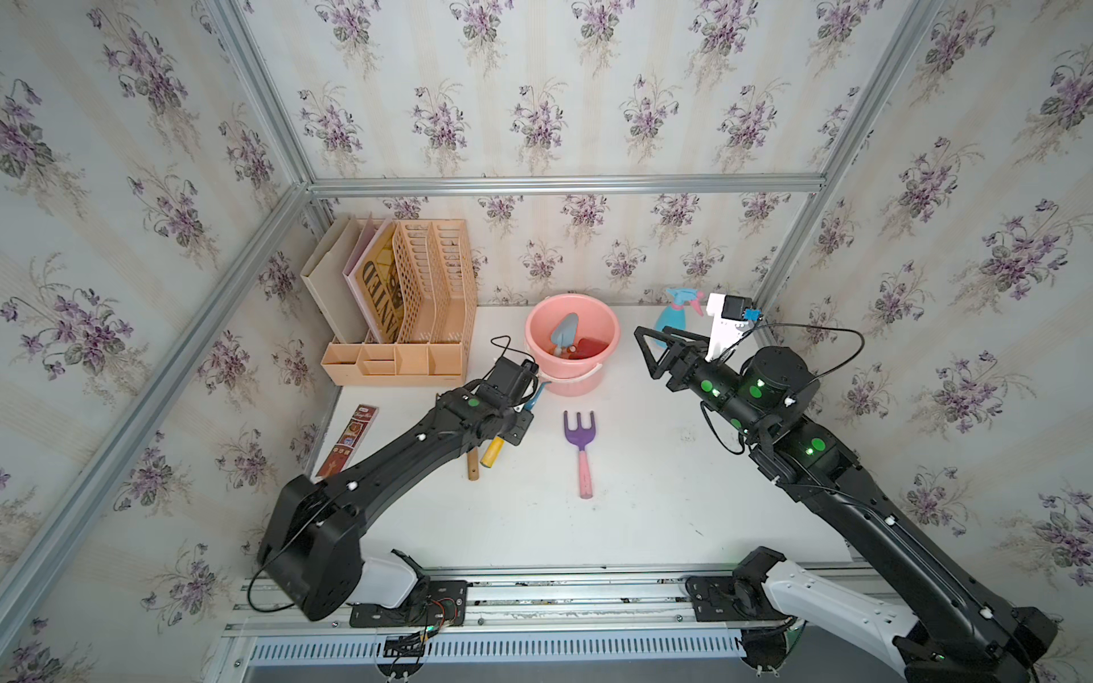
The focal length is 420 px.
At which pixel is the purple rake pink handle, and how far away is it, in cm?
(582, 435), 95.4 cm
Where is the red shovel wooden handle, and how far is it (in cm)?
(586, 348), 99.6 cm
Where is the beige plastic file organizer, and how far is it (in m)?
(435, 273), 1.080 m
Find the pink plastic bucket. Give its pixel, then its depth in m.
(571, 338), 1.045 m
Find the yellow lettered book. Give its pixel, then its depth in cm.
(379, 281), 97.2 cm
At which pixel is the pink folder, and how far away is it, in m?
(371, 234), 0.948 m
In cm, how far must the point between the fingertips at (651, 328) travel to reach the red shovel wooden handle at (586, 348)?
37.1
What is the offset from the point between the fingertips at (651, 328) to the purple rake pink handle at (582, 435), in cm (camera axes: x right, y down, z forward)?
-8.0, 23.3, 32.1
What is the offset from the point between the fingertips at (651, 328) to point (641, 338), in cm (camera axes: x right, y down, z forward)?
-2.3, 1.6, -3.7
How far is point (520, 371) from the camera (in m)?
0.653
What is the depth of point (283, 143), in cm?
86.1
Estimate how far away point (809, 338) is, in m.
1.085
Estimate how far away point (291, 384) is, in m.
0.937
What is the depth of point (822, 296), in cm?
102.6
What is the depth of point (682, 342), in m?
0.542
